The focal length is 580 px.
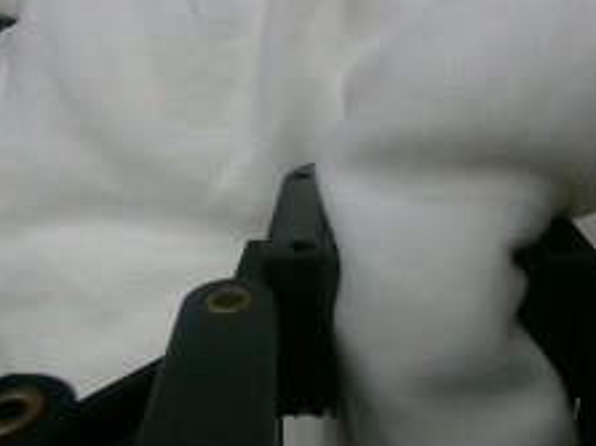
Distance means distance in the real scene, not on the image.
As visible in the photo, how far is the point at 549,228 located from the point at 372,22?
3.6 cm

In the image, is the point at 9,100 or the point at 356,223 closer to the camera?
the point at 356,223

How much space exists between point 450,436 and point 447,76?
42 millimetres

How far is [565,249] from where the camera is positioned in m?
0.07

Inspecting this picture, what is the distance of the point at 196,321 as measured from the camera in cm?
6.8

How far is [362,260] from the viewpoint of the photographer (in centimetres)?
7.0

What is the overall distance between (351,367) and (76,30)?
3.65 inches

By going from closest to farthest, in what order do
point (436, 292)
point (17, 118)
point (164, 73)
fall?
point (436, 292), point (164, 73), point (17, 118)

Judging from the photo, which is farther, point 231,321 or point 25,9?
point 25,9

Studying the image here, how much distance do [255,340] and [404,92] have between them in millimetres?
32

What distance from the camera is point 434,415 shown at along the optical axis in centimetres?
6.9

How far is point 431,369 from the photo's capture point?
0.221 feet

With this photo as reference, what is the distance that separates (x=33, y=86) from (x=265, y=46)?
0.177ft

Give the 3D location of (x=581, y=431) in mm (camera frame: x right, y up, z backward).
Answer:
(37, -27, -74)

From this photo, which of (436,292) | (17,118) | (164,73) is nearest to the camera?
(436,292)

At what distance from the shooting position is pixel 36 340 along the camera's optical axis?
0.11 m

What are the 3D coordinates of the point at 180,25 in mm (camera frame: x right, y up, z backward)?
(-19, 33, -95)

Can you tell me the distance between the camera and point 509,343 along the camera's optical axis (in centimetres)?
6.8

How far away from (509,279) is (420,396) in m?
0.02

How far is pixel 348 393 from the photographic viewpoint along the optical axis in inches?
3.01

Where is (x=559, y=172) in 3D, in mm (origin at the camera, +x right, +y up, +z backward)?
(31, 6, -65)

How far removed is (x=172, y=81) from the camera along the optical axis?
0.317 feet

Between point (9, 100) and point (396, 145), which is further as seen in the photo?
point (9, 100)
